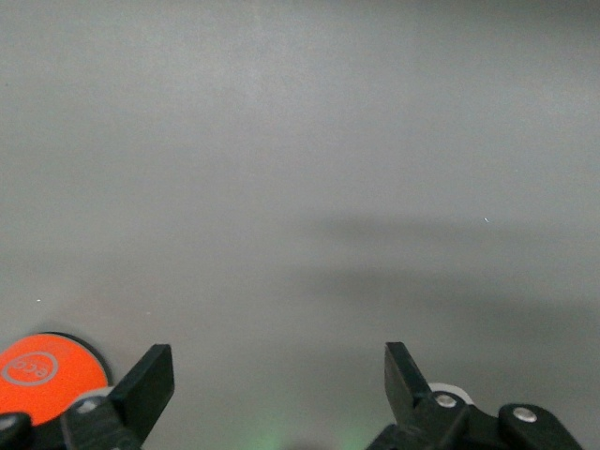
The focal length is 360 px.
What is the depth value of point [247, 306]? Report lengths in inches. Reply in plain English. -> In this image, the depth of point [247, 306] is roughly 23.2 inches.
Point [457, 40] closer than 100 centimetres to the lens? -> Yep.
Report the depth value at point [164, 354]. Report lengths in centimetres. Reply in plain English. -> Along the camera's viewing axis, point [164, 354] is 14.3 centimetres out.
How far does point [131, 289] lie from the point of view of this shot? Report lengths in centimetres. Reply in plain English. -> Point [131, 289] lies at roughly 58.9 centimetres from the camera.
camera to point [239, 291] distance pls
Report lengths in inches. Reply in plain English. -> The z-distance from the camera to point [239, 291] is 22.9 inches.
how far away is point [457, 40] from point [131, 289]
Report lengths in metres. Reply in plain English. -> The segment joining point [131, 289] and point [457, 40] has a length of 0.604 metres.
